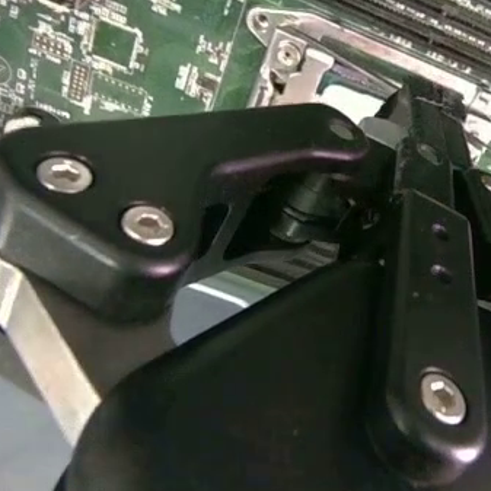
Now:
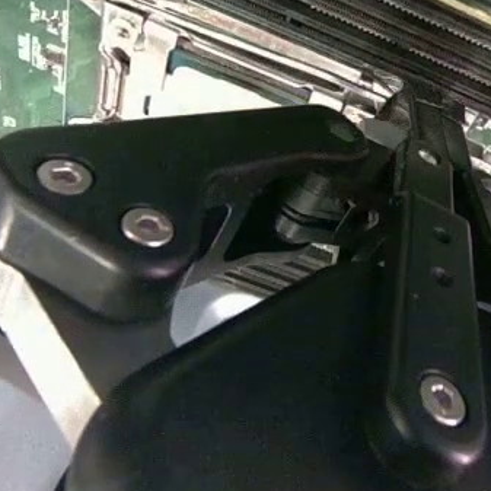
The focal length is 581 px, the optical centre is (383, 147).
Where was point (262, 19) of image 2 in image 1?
[407, 43]
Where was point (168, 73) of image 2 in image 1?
[317, 92]
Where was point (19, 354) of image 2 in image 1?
on the gripper
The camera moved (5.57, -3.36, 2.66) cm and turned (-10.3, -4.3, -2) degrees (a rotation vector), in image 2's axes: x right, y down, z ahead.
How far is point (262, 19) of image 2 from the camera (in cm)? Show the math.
In image 1: (407, 43)
Lens distortion: small
Without the rotation = (407, 43) rotated by (10.3, 4.3, 2) degrees = (459, -69)
Parallax in x = 459 - 262 = 197 px
Pixels from centre = 459 - 383 = 76 px
Depth = (focal length · move right - pixels from centre · move ahead) / parallax = (581 · 5.57 - 76 · 2.66) / 197 = (3236.17 - 202.16) / 197 = 3034.01 / 197 = 15.4 cm
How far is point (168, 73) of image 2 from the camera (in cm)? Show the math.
In image 1: (317, 92)
Lens distortion: small
Without the rotation = (317, 92) rotated by (10.3, 4.3, 2) degrees = (363, -17)
Parallax in x = 363 - 168 = 195 px
Pixels from centre = 363 - 383 = -20 px
Depth = (focal length · move right - pixels from centre · move ahead) / parallax = (581 · 5.57 - (-20) · 2.66) / 195 = (3236.17 - (-53.2)) / 195 = 3289.37 / 195 = 16.9 cm
